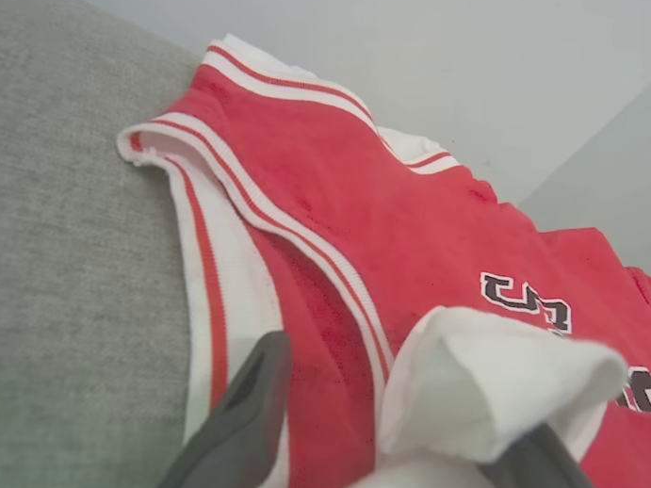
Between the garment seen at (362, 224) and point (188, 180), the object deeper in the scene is the garment seen at (362, 224).
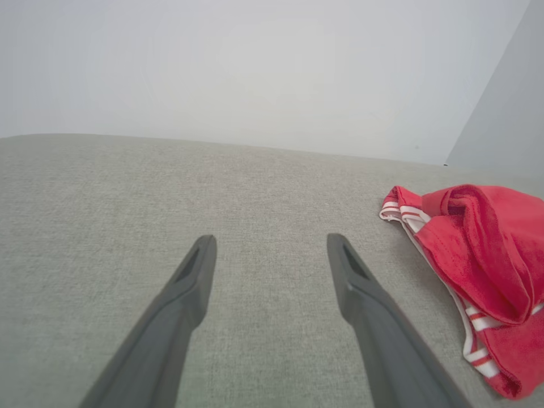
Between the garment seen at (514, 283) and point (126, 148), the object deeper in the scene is point (126, 148).
